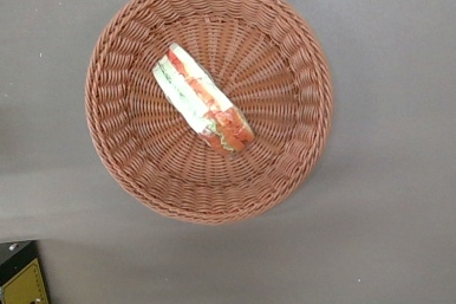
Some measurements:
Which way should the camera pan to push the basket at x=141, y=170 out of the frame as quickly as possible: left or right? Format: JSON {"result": "right"}
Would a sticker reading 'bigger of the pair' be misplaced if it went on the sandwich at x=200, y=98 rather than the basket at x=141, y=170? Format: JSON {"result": "yes"}
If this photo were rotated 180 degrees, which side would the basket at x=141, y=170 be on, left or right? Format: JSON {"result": "right"}
